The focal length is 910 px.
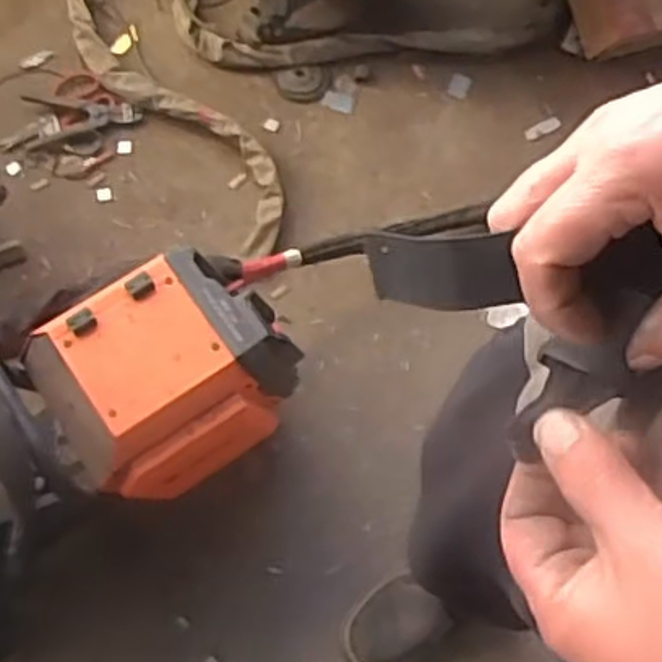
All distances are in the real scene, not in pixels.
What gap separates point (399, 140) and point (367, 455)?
535mm

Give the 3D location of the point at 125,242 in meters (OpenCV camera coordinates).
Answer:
(-0.327, -0.141, 1.428)

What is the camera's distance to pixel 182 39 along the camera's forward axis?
1.548m

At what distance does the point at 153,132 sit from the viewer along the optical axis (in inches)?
58.56

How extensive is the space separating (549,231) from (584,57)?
4.654 feet

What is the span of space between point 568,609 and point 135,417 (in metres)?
0.738

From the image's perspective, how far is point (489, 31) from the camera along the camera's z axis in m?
1.552

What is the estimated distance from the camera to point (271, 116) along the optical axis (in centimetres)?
150.6

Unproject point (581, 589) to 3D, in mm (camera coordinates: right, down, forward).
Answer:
(86, 90, 324)

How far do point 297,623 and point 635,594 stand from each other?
1.028 metres

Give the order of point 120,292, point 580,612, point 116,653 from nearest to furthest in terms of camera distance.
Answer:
point 580,612 < point 120,292 < point 116,653

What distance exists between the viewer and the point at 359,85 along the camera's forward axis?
1544 mm

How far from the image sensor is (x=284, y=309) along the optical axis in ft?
4.592

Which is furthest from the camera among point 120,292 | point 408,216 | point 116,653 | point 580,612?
point 408,216

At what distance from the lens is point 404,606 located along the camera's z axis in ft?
4.066

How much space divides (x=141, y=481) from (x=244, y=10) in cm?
88.3

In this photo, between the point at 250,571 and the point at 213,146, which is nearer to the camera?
the point at 250,571

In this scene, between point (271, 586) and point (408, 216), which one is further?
point (408, 216)

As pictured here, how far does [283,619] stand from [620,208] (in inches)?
41.86

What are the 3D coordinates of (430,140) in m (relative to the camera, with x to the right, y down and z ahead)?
(0.163, -0.315, 1.522)

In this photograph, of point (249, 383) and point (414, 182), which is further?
point (414, 182)

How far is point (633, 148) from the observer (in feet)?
1.027

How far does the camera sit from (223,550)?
4.150ft
